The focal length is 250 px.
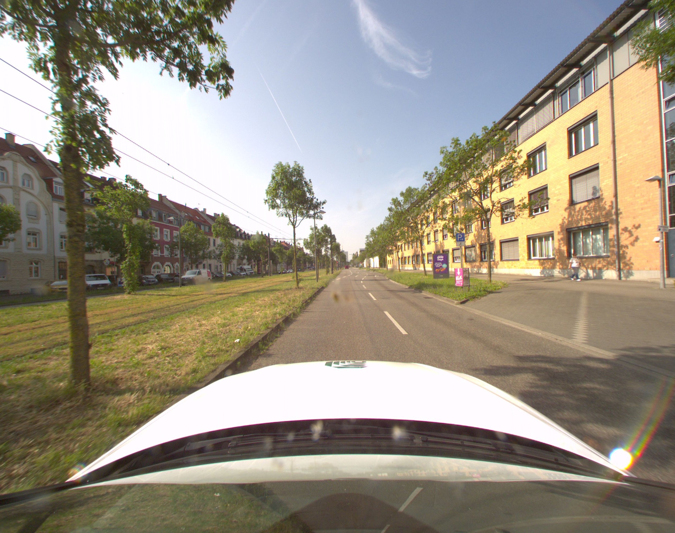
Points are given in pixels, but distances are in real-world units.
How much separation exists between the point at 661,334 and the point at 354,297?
9.48 metres

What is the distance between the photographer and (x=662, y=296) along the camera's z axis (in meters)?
8.63

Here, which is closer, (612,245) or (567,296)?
(567,296)

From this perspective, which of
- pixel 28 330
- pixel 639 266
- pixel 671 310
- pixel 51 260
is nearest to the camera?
pixel 671 310

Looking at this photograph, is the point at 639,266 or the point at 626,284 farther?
the point at 639,266

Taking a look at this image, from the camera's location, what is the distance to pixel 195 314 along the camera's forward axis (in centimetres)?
884

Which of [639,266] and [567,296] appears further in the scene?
[639,266]

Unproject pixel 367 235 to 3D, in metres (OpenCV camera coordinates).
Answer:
(5.48, -6.43, 55.46)

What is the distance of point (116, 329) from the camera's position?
7.16 meters

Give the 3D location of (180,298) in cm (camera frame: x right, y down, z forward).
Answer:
(-943, 194, 1472)

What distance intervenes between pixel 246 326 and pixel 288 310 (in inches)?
88.5

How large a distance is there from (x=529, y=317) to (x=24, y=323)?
1627 centimetres

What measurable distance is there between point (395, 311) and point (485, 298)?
490 centimetres

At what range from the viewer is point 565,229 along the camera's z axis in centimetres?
1749

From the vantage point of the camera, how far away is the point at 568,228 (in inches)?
681

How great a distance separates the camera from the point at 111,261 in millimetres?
37188

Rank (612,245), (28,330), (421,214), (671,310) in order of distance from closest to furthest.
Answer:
(671,310) → (28,330) → (612,245) → (421,214)

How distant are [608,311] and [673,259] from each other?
31.1 feet

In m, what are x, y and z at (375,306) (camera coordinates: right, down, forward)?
(1.32, 1.59, 9.93)

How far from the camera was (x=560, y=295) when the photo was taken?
10.2 meters

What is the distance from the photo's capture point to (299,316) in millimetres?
7919

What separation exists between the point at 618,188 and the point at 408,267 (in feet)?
158

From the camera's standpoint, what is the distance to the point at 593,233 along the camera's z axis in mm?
16046
